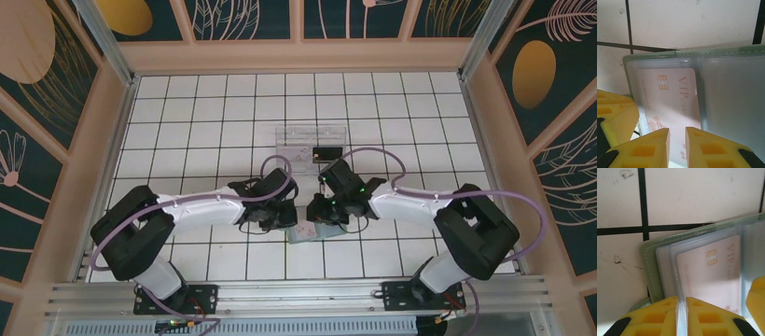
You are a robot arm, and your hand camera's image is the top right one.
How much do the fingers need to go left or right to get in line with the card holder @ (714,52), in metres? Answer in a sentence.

Lining my fingers up with the card holder @ (714,52) takes a sideways move of 0.023 metres to the right.

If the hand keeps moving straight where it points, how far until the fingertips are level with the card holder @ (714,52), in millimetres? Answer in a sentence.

Moving straight along its axis, the tool tip reaches the level of the card holder @ (714,52) after 20 millimetres.

